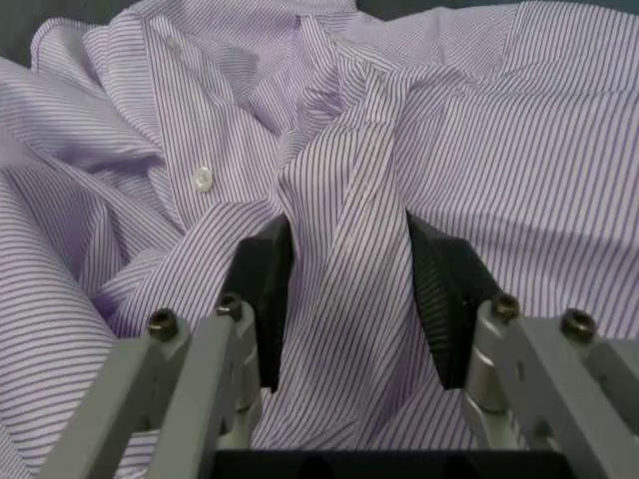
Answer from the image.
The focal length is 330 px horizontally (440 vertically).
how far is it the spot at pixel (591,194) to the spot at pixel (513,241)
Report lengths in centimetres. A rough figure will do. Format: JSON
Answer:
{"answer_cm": 4}
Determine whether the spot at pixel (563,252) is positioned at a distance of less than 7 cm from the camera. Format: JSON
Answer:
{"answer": false}
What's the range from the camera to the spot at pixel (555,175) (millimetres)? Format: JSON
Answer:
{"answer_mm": 152}
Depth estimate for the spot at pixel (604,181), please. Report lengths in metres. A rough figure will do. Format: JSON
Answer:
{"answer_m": 0.14}
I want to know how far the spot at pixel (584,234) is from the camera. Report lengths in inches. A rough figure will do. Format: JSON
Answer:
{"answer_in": 6}
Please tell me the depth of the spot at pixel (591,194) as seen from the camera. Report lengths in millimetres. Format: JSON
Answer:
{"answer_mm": 146}
